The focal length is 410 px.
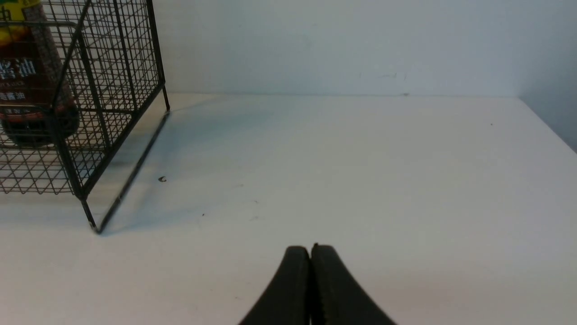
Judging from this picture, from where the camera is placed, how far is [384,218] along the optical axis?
374 millimetres

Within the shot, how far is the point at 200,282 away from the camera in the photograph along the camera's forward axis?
12.12 inches

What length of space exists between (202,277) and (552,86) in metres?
0.567

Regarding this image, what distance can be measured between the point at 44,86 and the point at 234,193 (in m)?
0.198

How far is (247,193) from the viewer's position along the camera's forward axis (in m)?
0.403

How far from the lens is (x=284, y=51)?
57.8 centimetres

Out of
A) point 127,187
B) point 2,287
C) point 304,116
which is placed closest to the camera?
point 2,287

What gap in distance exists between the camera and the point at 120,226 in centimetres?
35.7

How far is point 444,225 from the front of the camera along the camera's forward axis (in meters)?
0.367

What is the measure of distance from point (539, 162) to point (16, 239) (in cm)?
52.2

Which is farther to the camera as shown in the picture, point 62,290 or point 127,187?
point 127,187

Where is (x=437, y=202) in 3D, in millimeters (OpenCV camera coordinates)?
(143, 35, 394)

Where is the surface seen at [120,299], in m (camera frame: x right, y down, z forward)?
(-0.120, 0.095, 0.293)

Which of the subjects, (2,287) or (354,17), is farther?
(354,17)

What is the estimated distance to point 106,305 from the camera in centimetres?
28.8

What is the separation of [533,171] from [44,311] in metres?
0.470

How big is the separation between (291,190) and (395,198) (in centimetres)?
10.2

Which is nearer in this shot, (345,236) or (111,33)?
(345,236)

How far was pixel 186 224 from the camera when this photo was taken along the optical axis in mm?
363

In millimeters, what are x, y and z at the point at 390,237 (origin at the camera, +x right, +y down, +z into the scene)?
(88, 61, 354)

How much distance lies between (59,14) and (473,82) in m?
0.574

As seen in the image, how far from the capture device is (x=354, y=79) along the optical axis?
600 millimetres

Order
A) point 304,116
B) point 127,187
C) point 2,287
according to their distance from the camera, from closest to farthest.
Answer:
point 2,287 → point 127,187 → point 304,116
